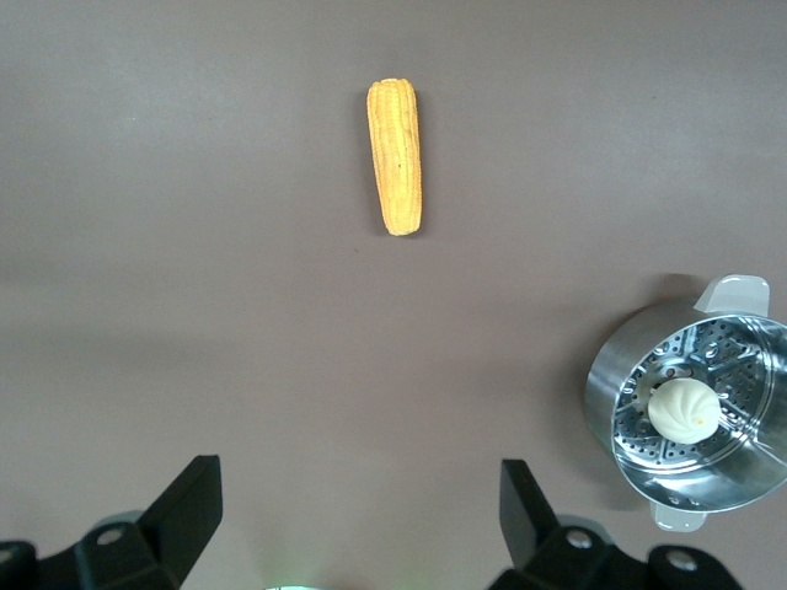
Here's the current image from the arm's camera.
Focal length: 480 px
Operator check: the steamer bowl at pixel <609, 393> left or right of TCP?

right

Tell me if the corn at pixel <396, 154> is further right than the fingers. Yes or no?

yes

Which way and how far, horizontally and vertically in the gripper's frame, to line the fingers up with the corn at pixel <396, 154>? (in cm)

1.4 cm to the right, 16.6 cm up

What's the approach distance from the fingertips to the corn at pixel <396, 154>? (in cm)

~33.5 cm

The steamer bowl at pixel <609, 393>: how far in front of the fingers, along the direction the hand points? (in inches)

~13.9 in

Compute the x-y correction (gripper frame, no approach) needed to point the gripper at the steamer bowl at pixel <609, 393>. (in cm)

25.1 cm to the right, 9.0 cm down

